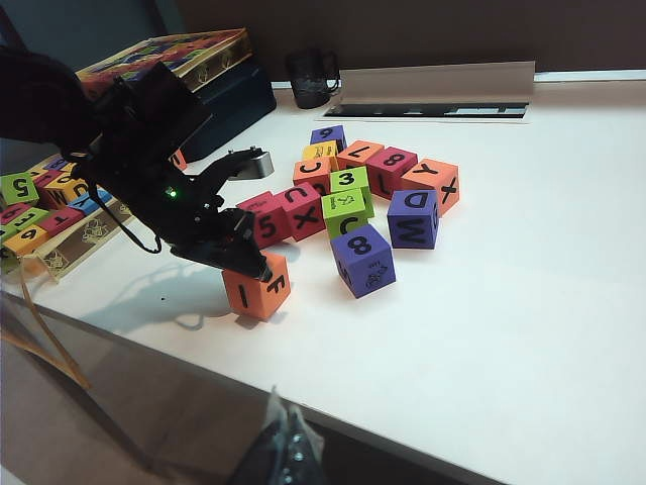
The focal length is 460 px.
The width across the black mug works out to 103 mm.
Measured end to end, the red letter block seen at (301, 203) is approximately 68 mm.
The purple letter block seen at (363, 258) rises 50 mm from the work surface.
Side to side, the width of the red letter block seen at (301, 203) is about 47 mm.
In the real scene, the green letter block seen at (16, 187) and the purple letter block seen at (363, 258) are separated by 650 mm, point to point.
